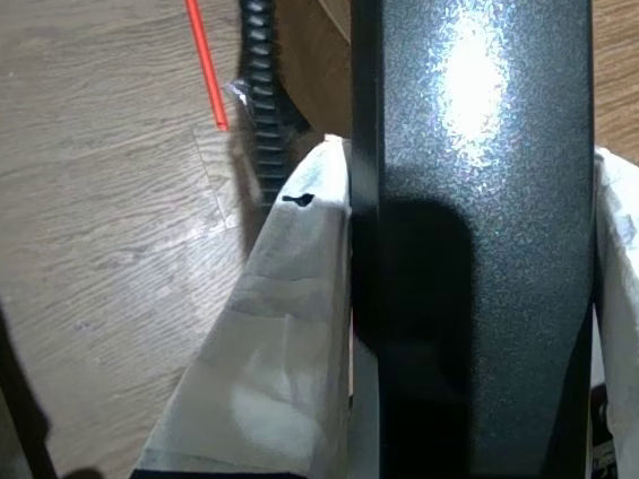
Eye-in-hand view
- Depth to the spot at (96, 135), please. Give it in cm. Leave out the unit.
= 87.8
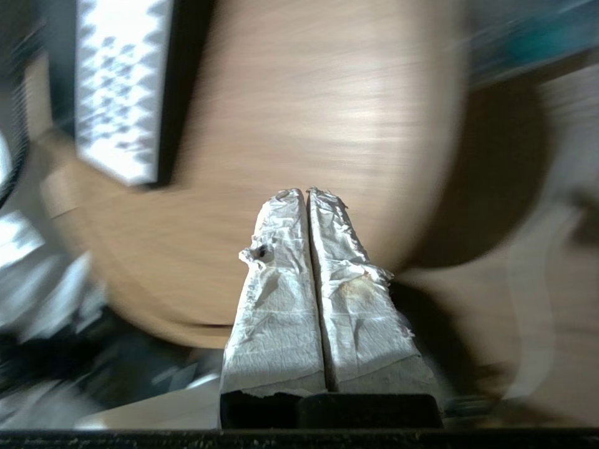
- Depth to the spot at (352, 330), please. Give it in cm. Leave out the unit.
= 7.9
